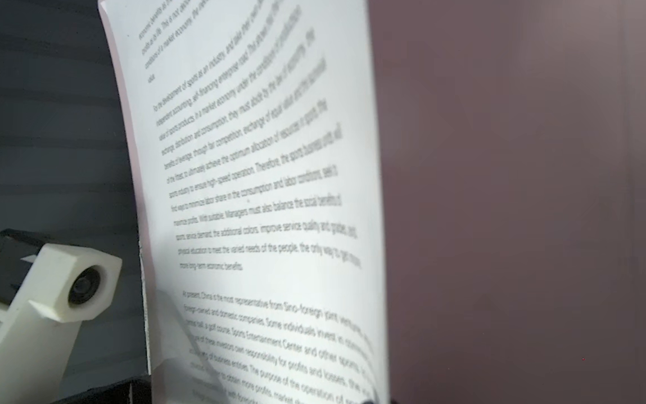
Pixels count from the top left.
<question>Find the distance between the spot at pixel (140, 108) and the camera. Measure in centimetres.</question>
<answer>22.1 centimetres</answer>
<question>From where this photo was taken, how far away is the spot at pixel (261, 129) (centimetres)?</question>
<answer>13.4 centimetres</answer>
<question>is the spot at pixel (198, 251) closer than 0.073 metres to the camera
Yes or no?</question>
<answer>no</answer>
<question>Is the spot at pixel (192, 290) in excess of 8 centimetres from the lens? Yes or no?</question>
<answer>yes</answer>
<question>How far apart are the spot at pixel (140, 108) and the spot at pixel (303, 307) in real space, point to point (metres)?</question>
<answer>0.152 metres</answer>
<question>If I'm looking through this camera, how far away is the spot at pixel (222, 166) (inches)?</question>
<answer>6.3 inches</answer>
